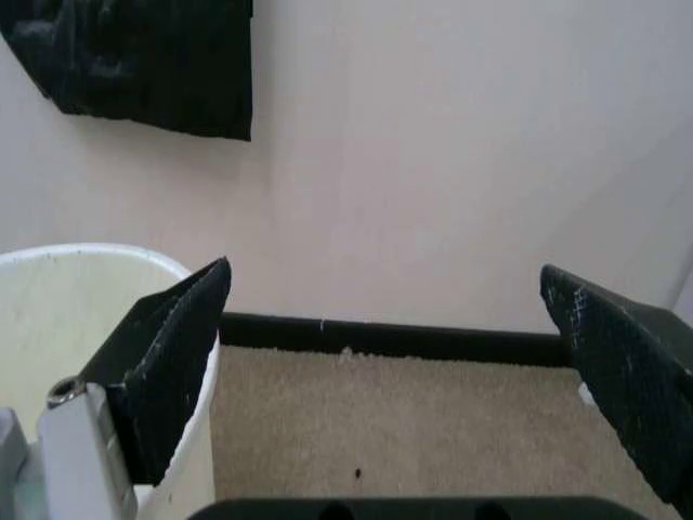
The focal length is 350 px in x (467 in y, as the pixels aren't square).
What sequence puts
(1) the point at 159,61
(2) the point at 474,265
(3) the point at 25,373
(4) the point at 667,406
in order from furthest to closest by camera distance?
(2) the point at 474,265 → (1) the point at 159,61 → (3) the point at 25,373 → (4) the point at 667,406

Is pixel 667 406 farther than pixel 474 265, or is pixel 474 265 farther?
pixel 474 265

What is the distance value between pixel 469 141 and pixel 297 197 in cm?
25.7

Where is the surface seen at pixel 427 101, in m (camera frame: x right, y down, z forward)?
(0.117, -0.166, 0.479)

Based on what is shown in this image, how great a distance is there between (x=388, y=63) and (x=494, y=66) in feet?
0.460

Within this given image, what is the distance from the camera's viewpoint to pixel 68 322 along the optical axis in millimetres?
319

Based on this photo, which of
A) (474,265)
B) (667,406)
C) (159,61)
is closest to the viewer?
(667,406)

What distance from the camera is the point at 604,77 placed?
45.8 cm

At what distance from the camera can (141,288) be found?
1.051 feet

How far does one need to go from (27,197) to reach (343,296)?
20.29 inches

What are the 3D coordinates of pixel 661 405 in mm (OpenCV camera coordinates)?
(67, 22, 73)

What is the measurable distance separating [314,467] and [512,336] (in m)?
0.364

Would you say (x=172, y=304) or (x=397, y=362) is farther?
(x=397, y=362)

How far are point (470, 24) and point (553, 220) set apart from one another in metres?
0.253

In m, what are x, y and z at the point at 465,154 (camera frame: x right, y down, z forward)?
(0.176, -0.117, 0.501)

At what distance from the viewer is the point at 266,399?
1.836 feet

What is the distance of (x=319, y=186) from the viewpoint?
52.7 cm

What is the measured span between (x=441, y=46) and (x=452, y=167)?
0.406ft

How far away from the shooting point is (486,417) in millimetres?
536

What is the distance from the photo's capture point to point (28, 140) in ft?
1.705

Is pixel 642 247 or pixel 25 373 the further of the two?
pixel 642 247

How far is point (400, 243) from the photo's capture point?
0.552 m

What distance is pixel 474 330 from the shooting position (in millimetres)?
596
